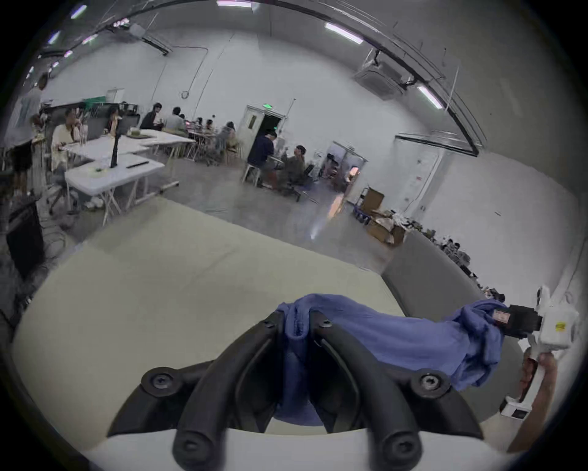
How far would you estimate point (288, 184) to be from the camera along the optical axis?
13.916 feet

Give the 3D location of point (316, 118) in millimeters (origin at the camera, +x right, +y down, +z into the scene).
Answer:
(827, -4315, 5463)

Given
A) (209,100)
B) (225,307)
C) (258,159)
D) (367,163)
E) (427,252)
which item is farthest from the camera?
(367,163)

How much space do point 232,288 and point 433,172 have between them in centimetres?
813.6

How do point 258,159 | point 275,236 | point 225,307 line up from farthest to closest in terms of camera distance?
point 258,159
point 275,236
point 225,307

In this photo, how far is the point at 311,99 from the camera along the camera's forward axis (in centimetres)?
507.2

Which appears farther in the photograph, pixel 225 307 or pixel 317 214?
pixel 317 214

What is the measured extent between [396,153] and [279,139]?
4.916 m

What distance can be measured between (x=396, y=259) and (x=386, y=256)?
2.644m

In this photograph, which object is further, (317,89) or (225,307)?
(317,89)

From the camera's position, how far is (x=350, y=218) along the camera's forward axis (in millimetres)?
5152

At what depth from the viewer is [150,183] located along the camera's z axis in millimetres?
1991

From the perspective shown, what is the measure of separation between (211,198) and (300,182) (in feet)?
7.363

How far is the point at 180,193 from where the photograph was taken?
221.3cm

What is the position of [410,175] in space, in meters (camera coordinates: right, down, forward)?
(5.368, -2.821, 6.627)

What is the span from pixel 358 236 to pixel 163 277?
3.918 m

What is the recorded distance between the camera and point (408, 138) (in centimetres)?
506.4

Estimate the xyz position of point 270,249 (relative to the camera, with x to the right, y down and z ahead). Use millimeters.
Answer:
(-151, 84, 1096)

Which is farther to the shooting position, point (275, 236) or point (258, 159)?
point (258, 159)

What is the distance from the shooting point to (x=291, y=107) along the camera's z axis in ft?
17.066

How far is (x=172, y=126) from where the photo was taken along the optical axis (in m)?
2.961

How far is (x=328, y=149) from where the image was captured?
606.9 cm

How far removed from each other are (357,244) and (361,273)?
2.282 metres
